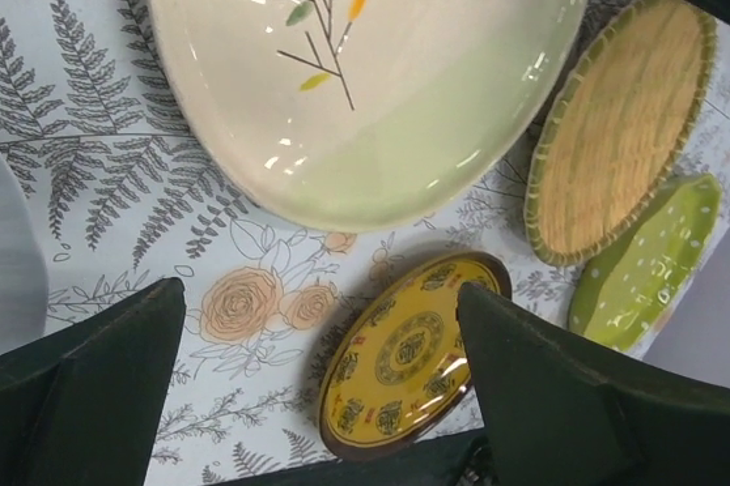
Measured at the fingertips, my distance to the dotted lime-green plate at (627, 286) is 43.6 centimeters.
Depth-wise, along the approach, the yellow woven-look plate at (624, 113) lies in front of the fingers by 18.8 centimeters.
With respect to the fingers, the yellow woven-look plate at (624, 113) is located on the right.
